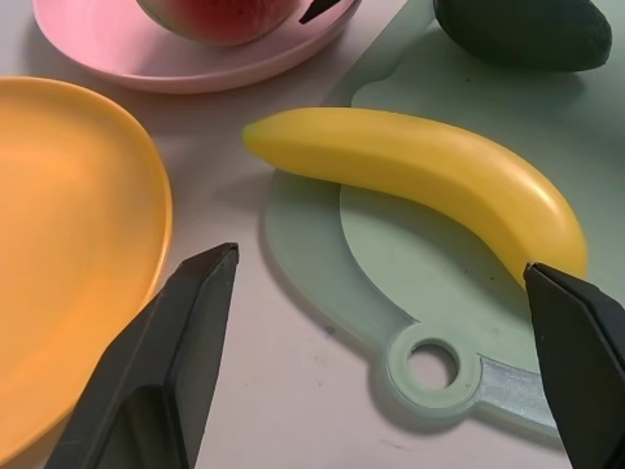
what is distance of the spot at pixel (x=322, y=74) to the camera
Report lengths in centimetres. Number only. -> 28.4
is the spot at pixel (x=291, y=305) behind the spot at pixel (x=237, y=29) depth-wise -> no
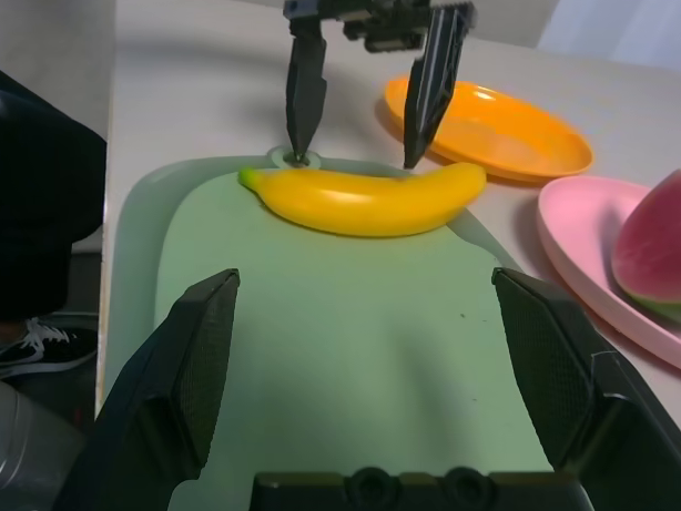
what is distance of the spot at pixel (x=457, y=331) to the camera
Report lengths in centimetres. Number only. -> 21.7
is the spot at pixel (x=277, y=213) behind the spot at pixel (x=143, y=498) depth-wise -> yes
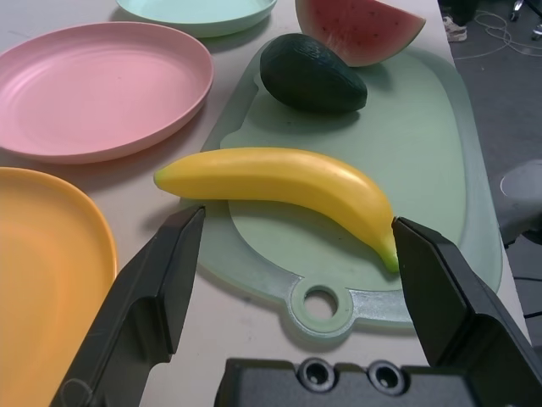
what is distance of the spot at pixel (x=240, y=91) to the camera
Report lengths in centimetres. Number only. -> 32.0
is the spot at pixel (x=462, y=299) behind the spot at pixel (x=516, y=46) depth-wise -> no
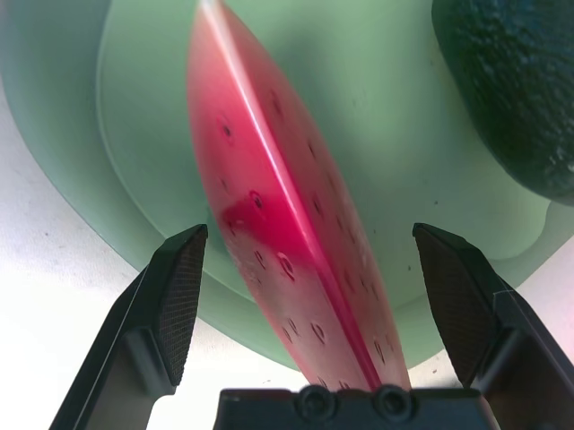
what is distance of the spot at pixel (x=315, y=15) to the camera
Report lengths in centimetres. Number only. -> 12.6
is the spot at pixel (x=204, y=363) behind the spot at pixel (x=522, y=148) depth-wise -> yes
